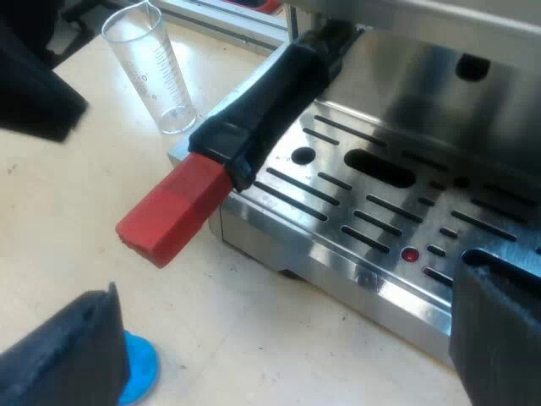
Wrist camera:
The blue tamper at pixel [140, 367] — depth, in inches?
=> 14.0
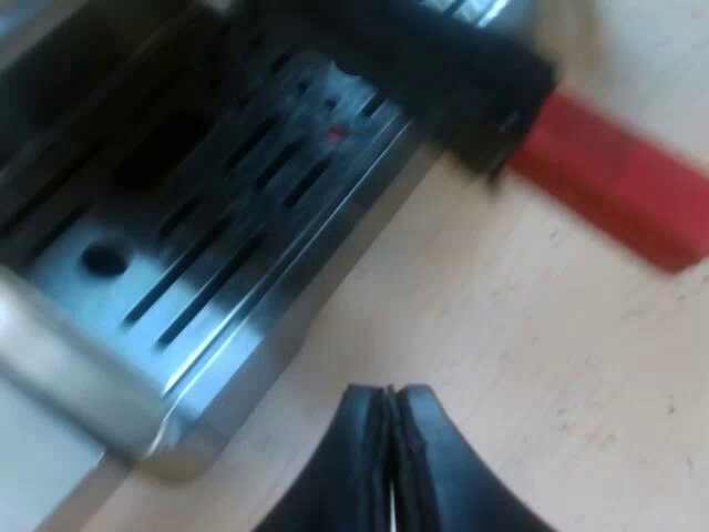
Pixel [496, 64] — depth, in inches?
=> 6.0
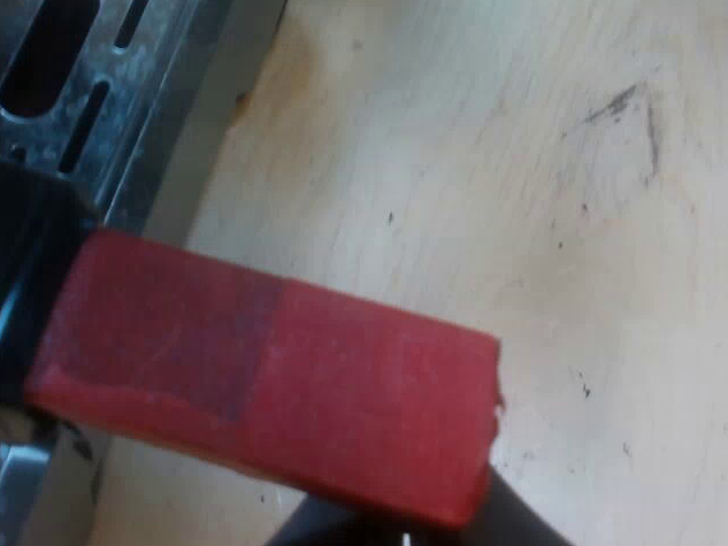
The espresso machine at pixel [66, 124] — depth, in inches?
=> 9.1
